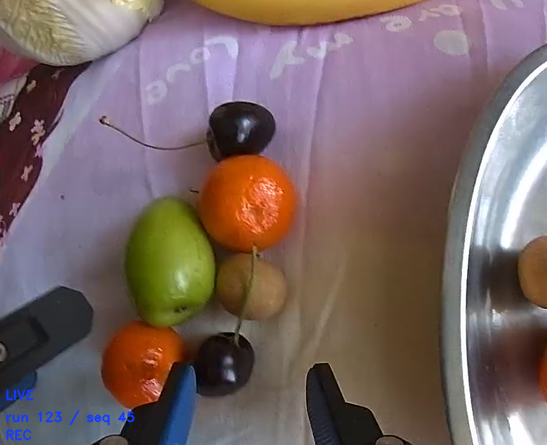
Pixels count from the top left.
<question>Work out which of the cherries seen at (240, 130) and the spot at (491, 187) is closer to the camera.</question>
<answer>The spot at (491, 187) is in front.</answer>
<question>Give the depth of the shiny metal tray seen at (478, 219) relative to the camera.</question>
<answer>Roughly 11.3 cm.</answer>
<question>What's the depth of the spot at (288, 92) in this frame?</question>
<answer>Around 17.4 cm.</answer>
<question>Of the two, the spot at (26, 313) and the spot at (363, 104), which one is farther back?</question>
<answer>The spot at (363, 104) is deeper.</answer>
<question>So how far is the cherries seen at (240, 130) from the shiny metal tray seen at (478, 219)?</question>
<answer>Somewhere around 9.5 cm.</answer>
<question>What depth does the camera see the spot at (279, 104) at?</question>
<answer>Looks like 17.4 cm.</answer>
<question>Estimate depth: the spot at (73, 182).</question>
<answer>It's 19.1 cm away.</answer>
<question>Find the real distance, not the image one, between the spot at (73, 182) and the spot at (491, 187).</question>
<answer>~20.0 cm</answer>
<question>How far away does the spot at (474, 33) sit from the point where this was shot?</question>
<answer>That's 15.9 cm.</answer>
